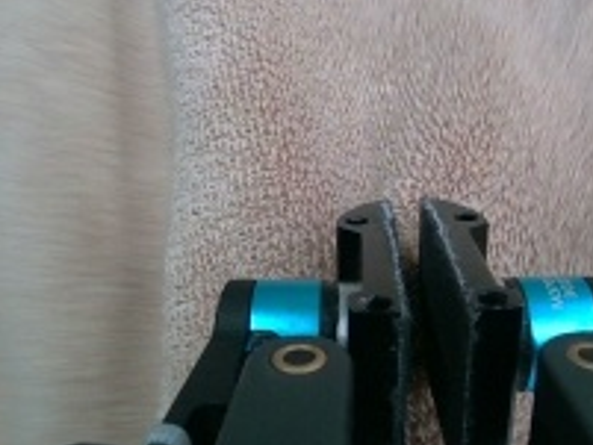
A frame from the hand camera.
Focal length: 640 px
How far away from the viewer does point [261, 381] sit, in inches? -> Roughly 2.6 in from the viewpoint.
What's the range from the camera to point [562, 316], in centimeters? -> The depth is 7.8 cm.
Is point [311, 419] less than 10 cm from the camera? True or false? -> True.
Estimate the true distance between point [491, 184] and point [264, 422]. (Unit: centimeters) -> Around 9.0 cm, point to point.
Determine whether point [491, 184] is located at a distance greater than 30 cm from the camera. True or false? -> False.
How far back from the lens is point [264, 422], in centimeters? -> Approximately 6.1 cm.
